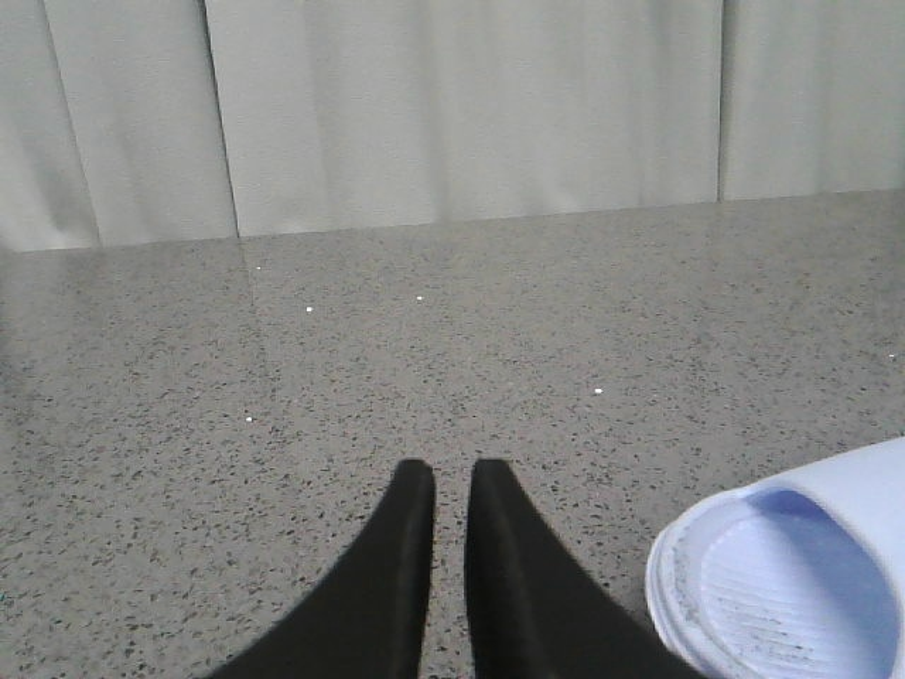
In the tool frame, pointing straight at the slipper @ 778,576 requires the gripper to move down.
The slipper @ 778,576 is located 12.6 cm from the end effector's fingertips.
